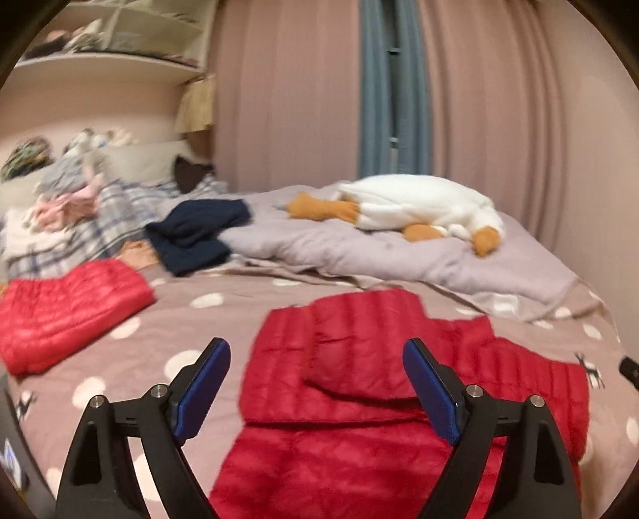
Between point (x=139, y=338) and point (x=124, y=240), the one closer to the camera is point (x=139, y=338).
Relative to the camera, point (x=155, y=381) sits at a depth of 0.259 m.
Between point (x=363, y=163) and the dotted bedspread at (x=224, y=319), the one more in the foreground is the dotted bedspread at (x=224, y=319).
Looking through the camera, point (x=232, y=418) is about 0.229 m away.
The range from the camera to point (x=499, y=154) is 0.894 m.
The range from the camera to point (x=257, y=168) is 1.360 m.
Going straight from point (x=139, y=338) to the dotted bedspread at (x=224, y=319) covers 0.165 m.
